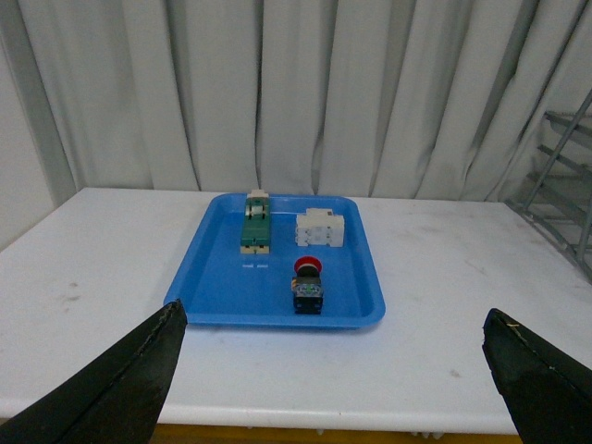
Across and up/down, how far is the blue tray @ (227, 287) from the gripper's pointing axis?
left 4 inches, down 10 inches
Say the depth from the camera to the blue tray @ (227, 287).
20 inches
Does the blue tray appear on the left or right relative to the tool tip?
left
